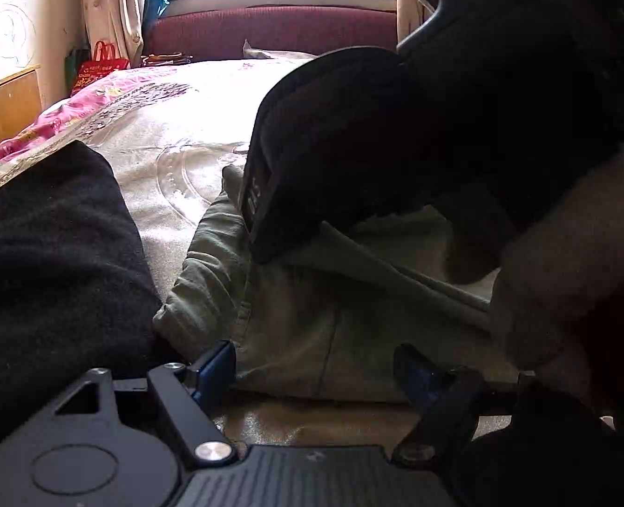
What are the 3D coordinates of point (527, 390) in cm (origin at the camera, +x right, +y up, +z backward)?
(6.0, -3.8, -7.8)

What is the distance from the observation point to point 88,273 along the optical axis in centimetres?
16.2

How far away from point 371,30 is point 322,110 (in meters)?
2.227

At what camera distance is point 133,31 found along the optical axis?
1.618 meters

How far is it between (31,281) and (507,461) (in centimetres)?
21.8

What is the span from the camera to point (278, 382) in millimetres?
146

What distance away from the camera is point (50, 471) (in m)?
0.041

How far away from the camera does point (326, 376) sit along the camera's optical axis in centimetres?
14.6

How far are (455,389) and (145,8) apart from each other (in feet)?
8.220

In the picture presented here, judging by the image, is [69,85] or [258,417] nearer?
[258,417]

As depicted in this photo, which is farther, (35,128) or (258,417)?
(35,128)

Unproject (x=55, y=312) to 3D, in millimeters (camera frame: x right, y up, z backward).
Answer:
(-130, -28, -138)

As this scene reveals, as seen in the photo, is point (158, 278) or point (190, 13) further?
point (190, 13)

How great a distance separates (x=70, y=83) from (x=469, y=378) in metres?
2.618

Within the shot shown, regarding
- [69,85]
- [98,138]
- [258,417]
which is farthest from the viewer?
[69,85]

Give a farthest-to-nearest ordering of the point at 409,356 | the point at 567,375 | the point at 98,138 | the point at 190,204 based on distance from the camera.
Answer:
the point at 98,138 > the point at 190,204 > the point at 409,356 > the point at 567,375

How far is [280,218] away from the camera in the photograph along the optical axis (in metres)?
0.101

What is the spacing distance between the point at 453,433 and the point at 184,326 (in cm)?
12.5

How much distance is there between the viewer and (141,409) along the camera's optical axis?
84 mm

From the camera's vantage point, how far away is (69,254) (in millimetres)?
167

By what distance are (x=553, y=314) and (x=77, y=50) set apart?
8.748 ft

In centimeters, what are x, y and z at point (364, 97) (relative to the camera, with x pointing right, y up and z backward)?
(1.1, 3.2, -6.6)

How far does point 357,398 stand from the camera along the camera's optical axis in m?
0.146
